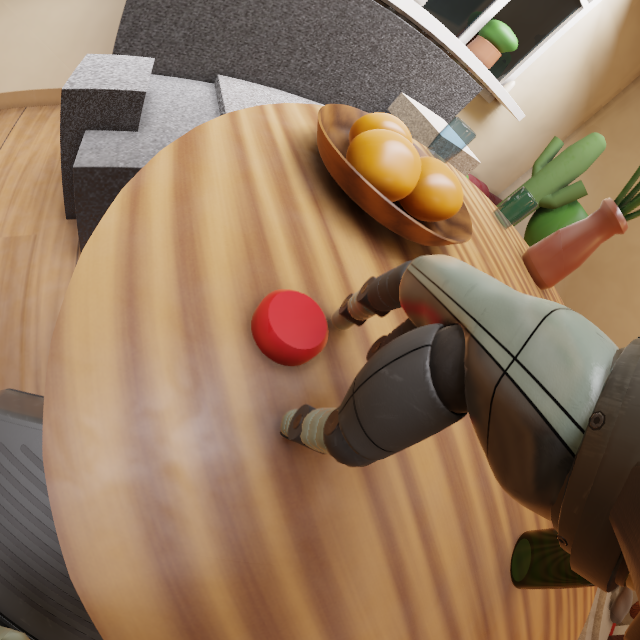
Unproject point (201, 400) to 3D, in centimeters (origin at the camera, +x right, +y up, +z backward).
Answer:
(-7.0, -4.8, -17.2)

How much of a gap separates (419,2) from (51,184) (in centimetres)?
137.7

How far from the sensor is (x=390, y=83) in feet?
2.952

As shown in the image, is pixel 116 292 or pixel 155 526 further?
pixel 116 292

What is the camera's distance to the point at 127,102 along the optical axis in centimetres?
42.9

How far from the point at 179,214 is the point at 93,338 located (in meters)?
0.120

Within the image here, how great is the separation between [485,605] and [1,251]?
43.20 inches

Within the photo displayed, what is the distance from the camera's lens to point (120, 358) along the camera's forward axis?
15.6cm

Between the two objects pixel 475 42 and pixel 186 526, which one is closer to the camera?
pixel 186 526

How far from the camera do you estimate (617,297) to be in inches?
63.63

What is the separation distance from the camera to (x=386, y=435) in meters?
0.100

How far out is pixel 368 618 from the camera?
14.7cm

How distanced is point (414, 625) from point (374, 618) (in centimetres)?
4.7

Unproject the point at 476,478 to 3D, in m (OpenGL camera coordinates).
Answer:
(0.156, -0.158, -0.258)

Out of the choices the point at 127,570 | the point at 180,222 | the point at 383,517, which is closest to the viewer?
the point at 127,570

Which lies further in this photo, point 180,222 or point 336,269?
point 336,269

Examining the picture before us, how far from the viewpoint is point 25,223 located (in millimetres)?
535

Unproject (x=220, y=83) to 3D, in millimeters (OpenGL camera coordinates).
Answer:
(-284, 676, -686)

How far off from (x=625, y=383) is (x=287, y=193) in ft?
1.016

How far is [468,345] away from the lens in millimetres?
80

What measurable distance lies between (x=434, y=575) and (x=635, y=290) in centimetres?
264.0

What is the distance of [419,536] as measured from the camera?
19.9 centimetres

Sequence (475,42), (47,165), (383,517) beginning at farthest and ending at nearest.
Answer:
1. (475,42)
2. (47,165)
3. (383,517)
